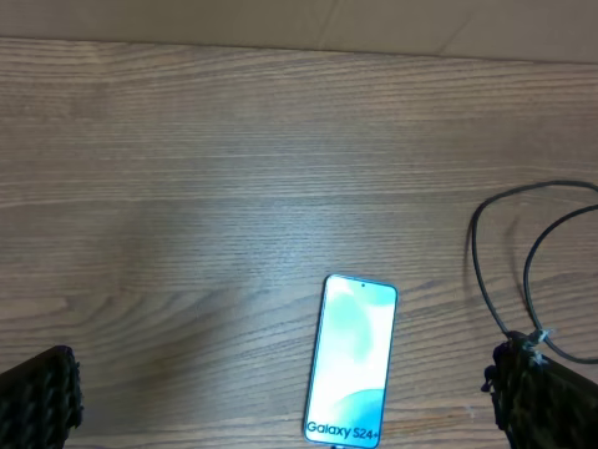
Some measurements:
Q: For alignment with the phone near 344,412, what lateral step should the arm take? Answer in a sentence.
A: The TCP must translate sideways to align with the phone near 344,412, by 66mm right.
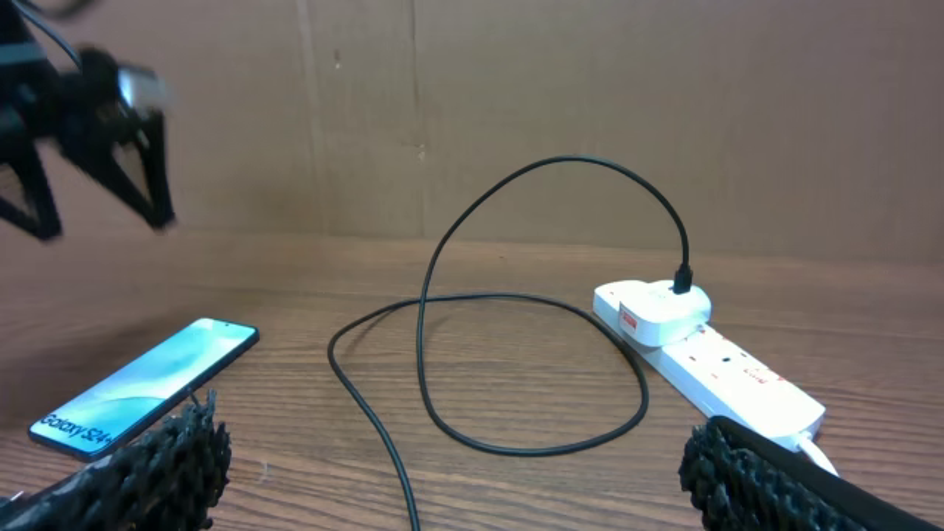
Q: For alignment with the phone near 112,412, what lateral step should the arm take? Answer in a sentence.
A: The TCP must translate sideways to align with the phone near 112,412, by 262mm left.
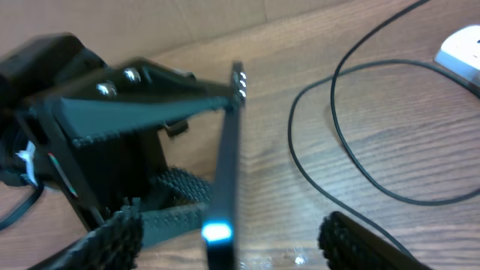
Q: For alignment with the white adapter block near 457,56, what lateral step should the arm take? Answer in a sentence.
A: The TCP must translate sideways to align with the white adapter block near 457,56, by 269mm right.
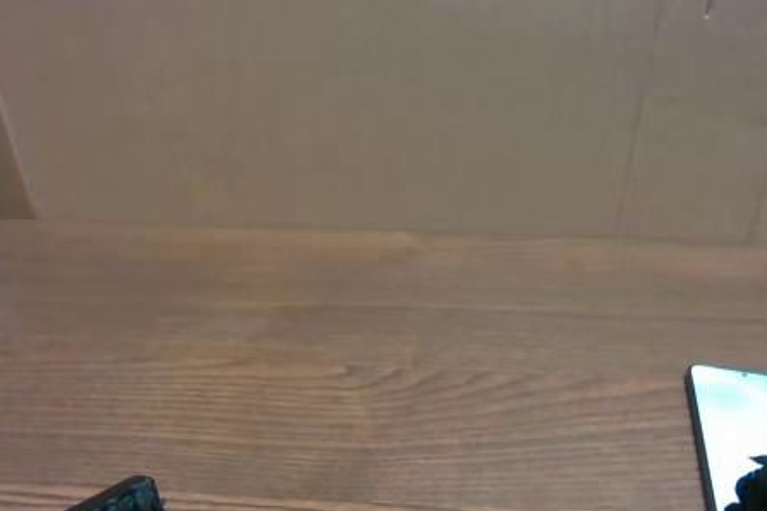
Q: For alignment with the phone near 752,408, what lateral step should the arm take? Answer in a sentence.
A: The TCP must translate sideways to align with the phone near 752,408, by 204mm right.
